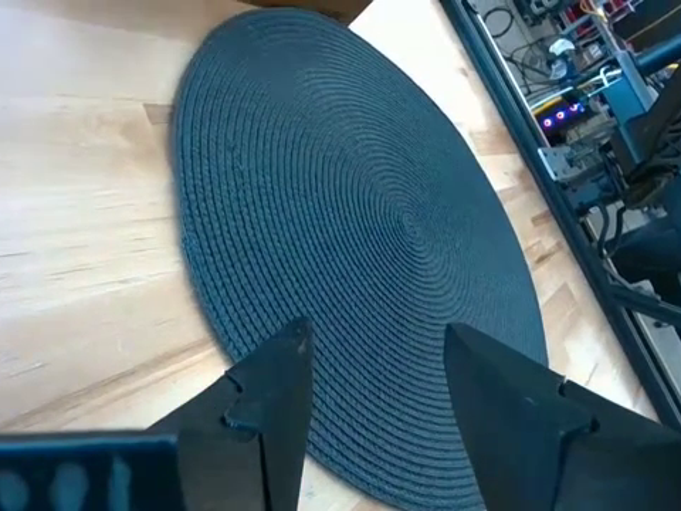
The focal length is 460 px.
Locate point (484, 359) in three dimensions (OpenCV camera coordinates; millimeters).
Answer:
(26, 19, 84)

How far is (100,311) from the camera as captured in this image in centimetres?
17.1

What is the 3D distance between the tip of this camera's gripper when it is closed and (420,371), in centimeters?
18.8

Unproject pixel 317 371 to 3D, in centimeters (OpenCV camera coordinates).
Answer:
(-1.2, 5.8, 23.0)

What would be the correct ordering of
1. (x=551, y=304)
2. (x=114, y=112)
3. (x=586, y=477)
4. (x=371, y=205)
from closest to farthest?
1. (x=586, y=477)
2. (x=114, y=112)
3. (x=371, y=205)
4. (x=551, y=304)

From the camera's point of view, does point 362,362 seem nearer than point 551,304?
Yes

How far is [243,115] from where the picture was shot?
0.268m

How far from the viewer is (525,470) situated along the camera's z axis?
0.070 meters

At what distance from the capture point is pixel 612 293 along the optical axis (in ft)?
1.970

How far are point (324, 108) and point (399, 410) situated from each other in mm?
210

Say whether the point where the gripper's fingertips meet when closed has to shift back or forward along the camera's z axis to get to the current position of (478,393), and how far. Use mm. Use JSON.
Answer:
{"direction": "back", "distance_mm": 23}

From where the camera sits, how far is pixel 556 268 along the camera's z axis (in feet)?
1.796

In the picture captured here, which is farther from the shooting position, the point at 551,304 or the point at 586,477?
the point at 551,304

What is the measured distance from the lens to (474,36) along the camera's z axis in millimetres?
652

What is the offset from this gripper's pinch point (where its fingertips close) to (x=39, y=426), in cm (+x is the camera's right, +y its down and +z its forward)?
(-10.6, 3.4, 3.5)

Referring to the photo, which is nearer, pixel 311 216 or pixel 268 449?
pixel 268 449

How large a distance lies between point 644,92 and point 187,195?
947 mm

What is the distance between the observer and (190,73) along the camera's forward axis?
252 millimetres

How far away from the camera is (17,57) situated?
0.620ft

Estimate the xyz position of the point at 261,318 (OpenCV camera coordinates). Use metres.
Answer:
(-0.038, 0.030, 0.219)

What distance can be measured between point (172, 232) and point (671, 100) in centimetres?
54.5

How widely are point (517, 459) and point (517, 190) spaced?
0.533m

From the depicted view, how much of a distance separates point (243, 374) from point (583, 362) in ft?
1.653

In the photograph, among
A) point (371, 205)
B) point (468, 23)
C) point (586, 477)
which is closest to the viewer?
point (586, 477)

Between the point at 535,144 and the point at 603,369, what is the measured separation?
12.07 inches

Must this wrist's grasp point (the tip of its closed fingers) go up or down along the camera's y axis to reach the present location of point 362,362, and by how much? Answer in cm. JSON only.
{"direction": "down", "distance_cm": 3.9}

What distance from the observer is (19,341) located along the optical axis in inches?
5.90
